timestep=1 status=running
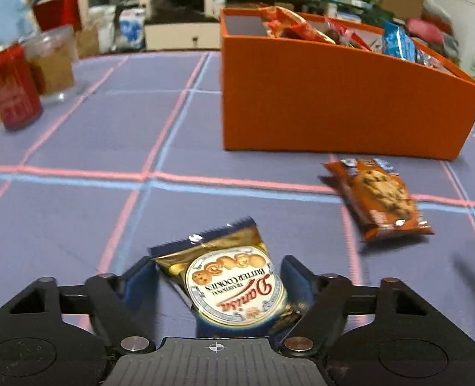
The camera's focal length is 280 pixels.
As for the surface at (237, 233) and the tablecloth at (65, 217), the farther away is the tablecloth at (65, 217).
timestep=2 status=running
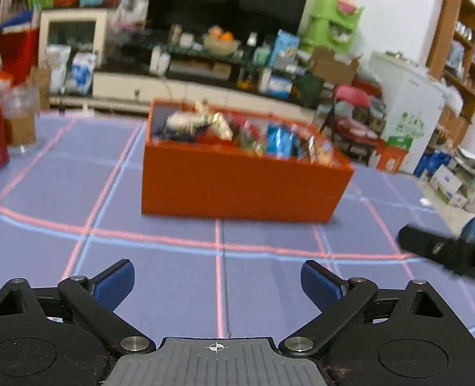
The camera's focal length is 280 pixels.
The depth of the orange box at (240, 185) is 34.8 cm.
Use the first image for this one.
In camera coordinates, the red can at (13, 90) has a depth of 24.7 cm.
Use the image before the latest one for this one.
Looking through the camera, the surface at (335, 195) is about 21.4 cm away.
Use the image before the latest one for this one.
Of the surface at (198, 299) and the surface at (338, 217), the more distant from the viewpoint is the surface at (338, 217).
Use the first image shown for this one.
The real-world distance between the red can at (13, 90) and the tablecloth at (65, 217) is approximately 21.6 cm.
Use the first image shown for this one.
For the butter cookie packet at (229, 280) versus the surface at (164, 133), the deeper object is the surface at (164, 133).
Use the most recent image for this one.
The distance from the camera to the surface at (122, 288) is 11.4 cm.
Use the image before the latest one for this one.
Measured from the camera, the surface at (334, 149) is 24.8 cm away.
